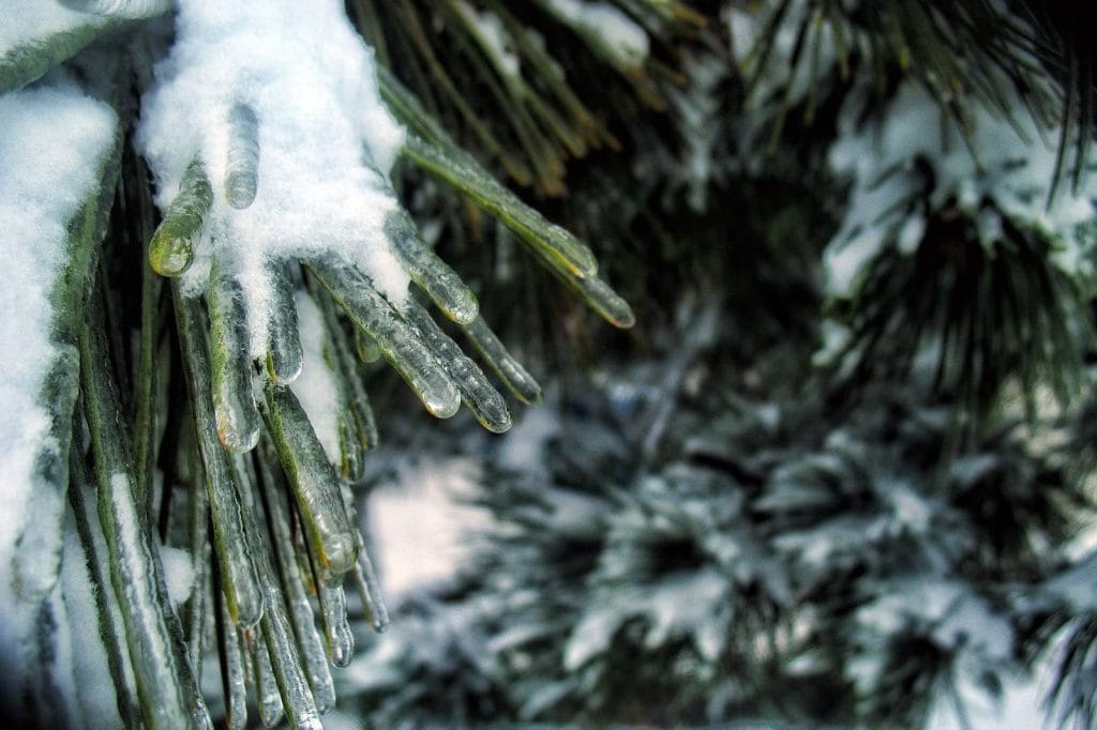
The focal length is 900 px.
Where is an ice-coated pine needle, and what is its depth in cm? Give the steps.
Location: (219, 470)
Edge pixels: (176, 286), (248, 625)
Size in the image = √((248 - 176)² + (625 - 286)²) = 347 px
Real size ≈ 6.0 cm
Depth = focal length · real size / size in the image = 900 · 6.0 / 347 = 15.6 cm
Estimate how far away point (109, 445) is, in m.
0.16
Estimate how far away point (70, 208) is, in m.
0.16
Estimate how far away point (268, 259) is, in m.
0.16
